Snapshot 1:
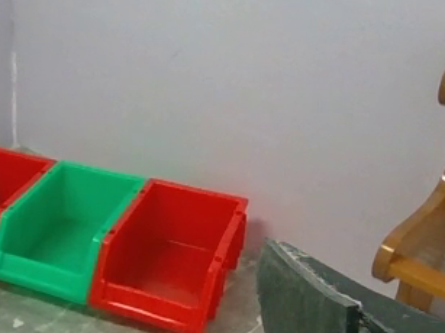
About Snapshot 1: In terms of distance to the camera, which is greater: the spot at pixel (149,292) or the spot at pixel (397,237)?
spot at pixel (149,292)
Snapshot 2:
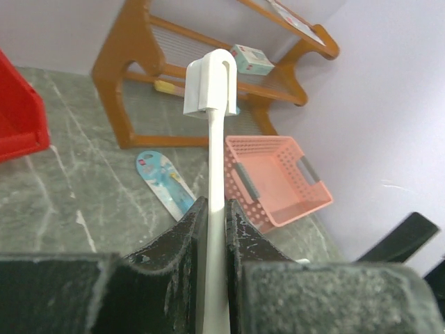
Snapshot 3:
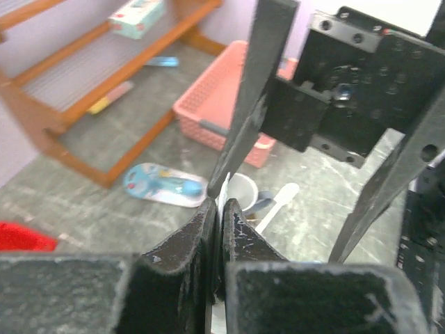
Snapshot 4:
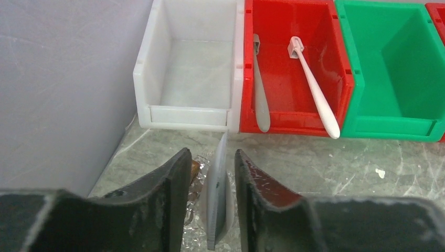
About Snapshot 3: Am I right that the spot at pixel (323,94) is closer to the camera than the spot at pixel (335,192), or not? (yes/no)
yes
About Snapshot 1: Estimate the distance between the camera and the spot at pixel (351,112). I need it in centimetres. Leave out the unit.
64.7
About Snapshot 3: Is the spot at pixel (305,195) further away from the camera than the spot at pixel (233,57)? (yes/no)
no
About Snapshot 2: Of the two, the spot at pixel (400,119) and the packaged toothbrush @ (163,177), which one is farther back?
spot at pixel (400,119)
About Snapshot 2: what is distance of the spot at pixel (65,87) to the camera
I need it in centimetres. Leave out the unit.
52.8
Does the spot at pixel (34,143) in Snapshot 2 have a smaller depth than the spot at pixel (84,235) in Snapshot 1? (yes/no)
yes
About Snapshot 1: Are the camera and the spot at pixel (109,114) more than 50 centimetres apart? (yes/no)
yes
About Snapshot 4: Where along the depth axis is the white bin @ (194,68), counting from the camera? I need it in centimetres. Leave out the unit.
34.3
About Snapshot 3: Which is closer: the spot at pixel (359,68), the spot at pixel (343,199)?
spot at pixel (359,68)
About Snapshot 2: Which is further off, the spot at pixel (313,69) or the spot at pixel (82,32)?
spot at pixel (313,69)
